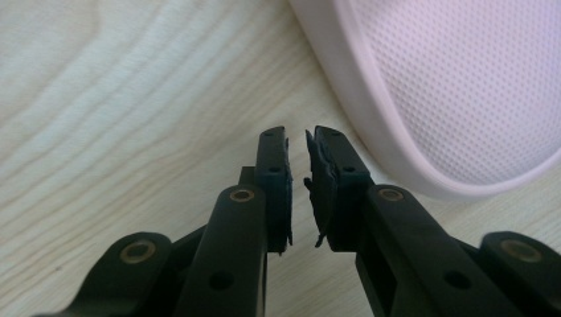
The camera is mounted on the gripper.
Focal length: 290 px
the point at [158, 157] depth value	5.1 inches.
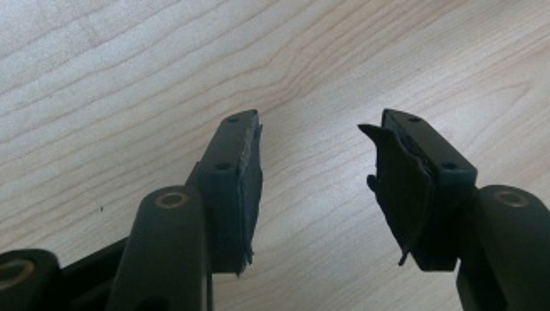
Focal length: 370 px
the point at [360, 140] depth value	6.2 inches.
